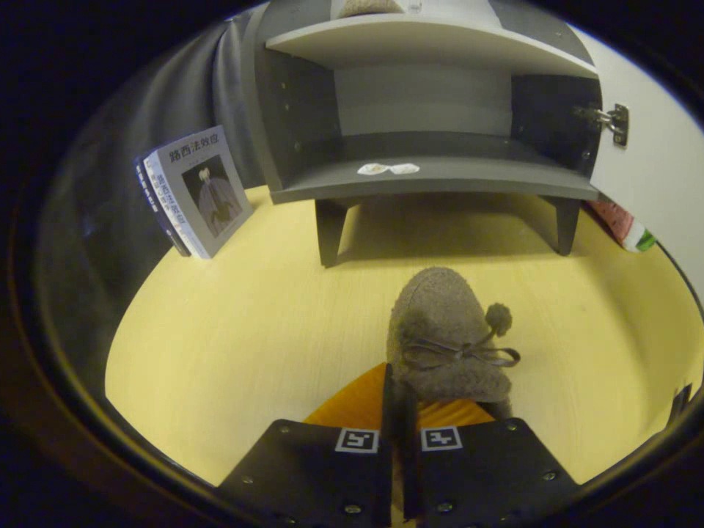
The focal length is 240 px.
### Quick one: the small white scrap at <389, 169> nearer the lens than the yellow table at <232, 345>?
yes

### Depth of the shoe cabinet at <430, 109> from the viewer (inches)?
approximately 13.7 inches

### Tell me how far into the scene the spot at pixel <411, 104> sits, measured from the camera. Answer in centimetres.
approximately 34.8 centimetres

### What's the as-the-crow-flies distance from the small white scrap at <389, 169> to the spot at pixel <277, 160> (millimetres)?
approximately 102 millimetres

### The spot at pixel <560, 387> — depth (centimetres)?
approximately 12.1 centimetres

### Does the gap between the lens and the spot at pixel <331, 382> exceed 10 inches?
no

